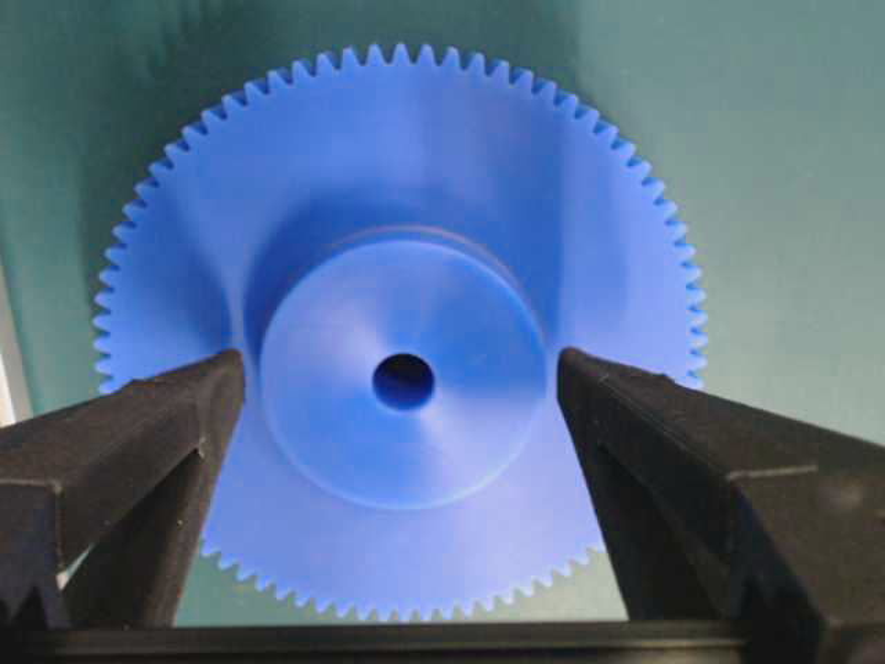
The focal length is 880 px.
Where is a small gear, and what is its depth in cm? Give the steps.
Pixel: (403, 381)
Endpoints: (253, 82), (557, 569)
Size in pixels = sqrt((557 - 253)**2 + (569 - 82)**2) = 574 px
True size ~ 11.6 cm
Depth = focal length * true size / size in pixels = 880 * 11.6 / 574 = 17.8 cm
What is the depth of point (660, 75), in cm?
18.0
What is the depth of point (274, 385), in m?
0.167
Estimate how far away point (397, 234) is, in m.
0.163
